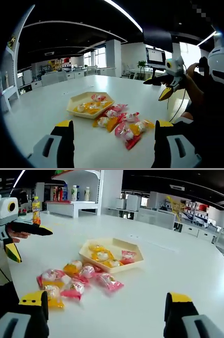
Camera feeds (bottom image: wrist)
checking depth order, the pale yellow hexagonal bowl at 115,269 or the white table at 183,272 nearer the camera?
The pale yellow hexagonal bowl.
checking depth order, the white shelf at 76,182 or the surface at 180,253 nearer the camera?
The surface at 180,253.
checking depth order, the surface at 39,259 or the surface at 69,329 nearer the camera?
The surface at 69,329.
checking depth order, the surface at 72,234 or the surface at 14,251 nearer the camera?
The surface at 14,251.
checking depth order, the surface at 128,270 or the surface at 70,175 nearer the camera?
The surface at 128,270.
How long would a straight line from the surface at 70,175 to the pale yellow hexagonal bowl at 115,269 be? I need it in cm.
Approximately 130.2 centimetres.
The white table at 183,272 is how far from the white shelf at 76,182? I need it in cm.
Approximately 147.1 centimetres.
